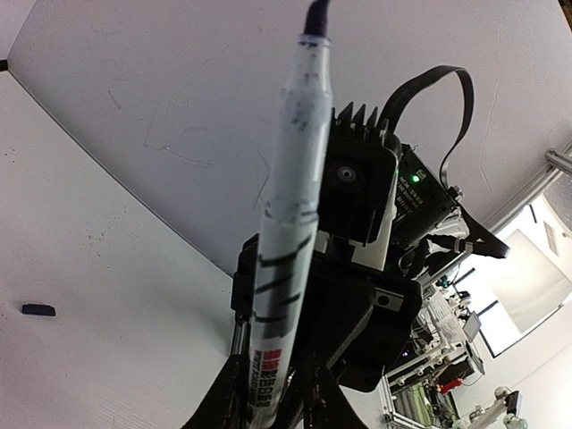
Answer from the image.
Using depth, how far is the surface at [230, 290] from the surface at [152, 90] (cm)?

About 41.4 cm.

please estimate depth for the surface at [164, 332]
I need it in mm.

About 406 mm.

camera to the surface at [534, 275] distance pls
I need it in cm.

About 339.7 cm.

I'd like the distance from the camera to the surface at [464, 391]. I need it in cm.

About 344.0 cm.

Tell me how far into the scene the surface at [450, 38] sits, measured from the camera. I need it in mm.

About 431 mm.

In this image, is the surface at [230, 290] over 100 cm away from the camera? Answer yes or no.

No.

